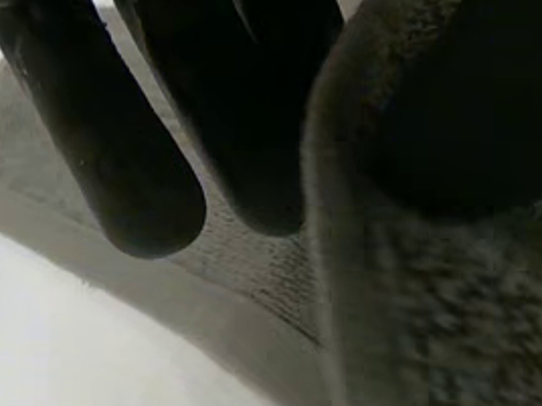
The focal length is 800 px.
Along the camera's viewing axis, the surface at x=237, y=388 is 0.217 metres out.
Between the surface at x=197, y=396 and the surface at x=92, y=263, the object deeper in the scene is the surface at x=92, y=263.
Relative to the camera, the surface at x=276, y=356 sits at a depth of 0.214 metres.
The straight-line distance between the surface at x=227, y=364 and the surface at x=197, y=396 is 0.013 metres.
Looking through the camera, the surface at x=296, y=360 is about 0.209 metres away.
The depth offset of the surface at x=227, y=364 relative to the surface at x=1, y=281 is -0.112 metres.
